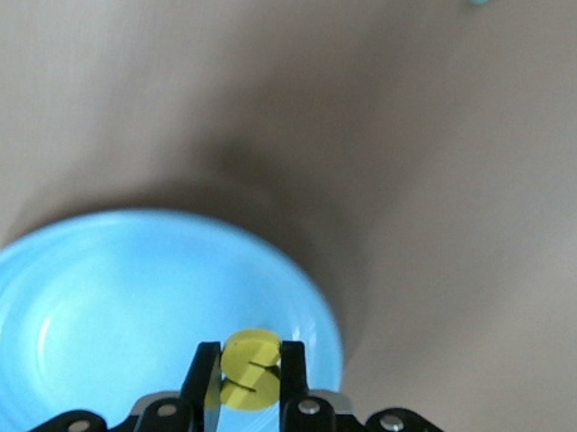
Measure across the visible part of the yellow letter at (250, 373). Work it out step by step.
True span ≈ 2.5 cm
Edges: (250, 329), (250, 412)
Apparent span = 412 − 329 = 83 px
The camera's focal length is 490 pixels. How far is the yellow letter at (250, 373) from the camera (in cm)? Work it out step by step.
Distance from the camera = focal length × true span ÷ apparent span = 490 × 2.5 ÷ 83 = 14.8 cm
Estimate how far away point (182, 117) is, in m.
0.220
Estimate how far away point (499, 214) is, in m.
0.260
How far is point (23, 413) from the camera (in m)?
0.259
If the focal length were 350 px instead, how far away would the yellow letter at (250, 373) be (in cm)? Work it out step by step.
Distance from the camera = focal length × true span ÷ apparent span = 350 × 2.5 ÷ 83 = 10.5 cm
